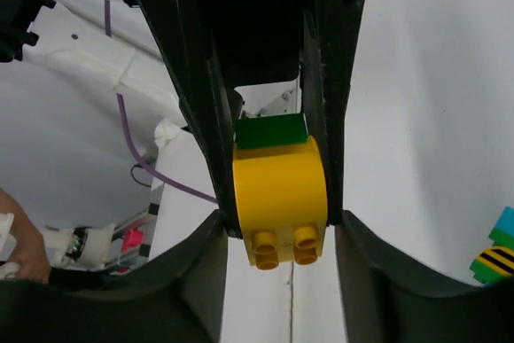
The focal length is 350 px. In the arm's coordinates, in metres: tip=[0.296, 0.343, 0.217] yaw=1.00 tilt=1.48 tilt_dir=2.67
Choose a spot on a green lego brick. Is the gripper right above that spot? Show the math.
Green lego brick: at (259, 132)
Going straight down, the gripper lands at: (283, 218)
Error right in the picture ≈ 0.008 m (measured parallel to the ground, though from here the point appears left of the landing spot)
Error up in the picture ≈ 0.030 m
Picture right, in the arm's axes = (cos(yaw), sin(yaw)) = (cos(1.00), sin(1.00)) = (0.540, 0.841)
Picture up, in the arm's axes = (-sin(yaw), cos(yaw)) = (-0.841, 0.540)
Move = error right * picture right + error up * picture up = 0.008 * (0.540, 0.841) + 0.030 * (-0.841, 0.540) = (-0.021, 0.023) m
Goal = tip + move = (0.296, 0.343) + (-0.021, 0.023) = (0.275, 0.366) m
Distance to move = sqrt((-0.021)^2 + 0.023^2) = 0.031 m
Lined up (within 0.02 m)? 0.031 >= 0.02, so no
